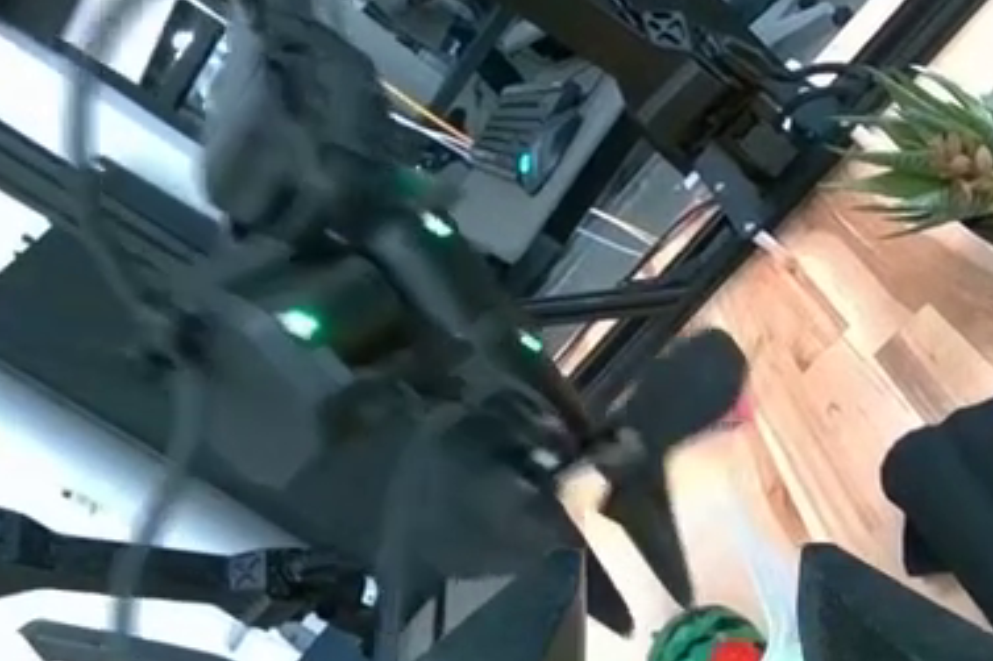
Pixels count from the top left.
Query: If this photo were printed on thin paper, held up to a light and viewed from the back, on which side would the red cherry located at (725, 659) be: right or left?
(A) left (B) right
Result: A
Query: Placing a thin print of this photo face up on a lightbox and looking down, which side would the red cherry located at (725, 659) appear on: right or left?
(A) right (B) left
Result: A
